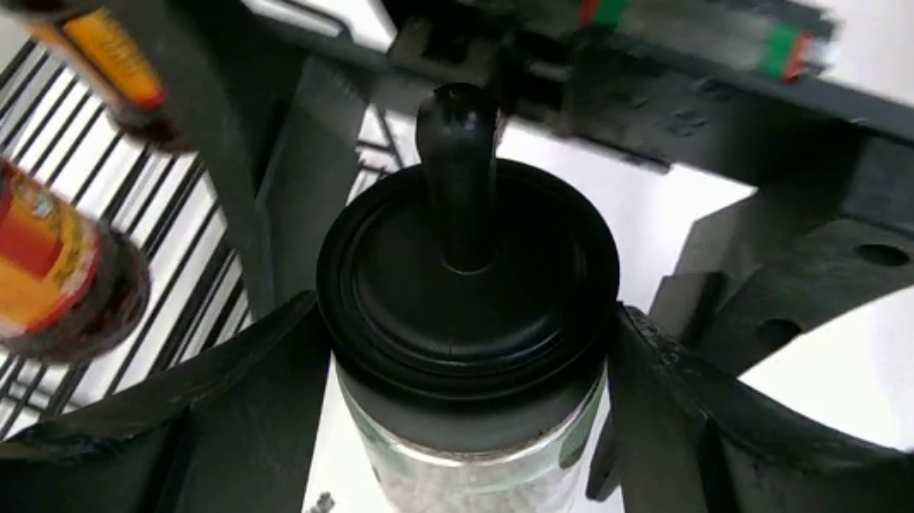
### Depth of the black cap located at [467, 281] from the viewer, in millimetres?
134 mm

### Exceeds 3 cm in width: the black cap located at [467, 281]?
yes

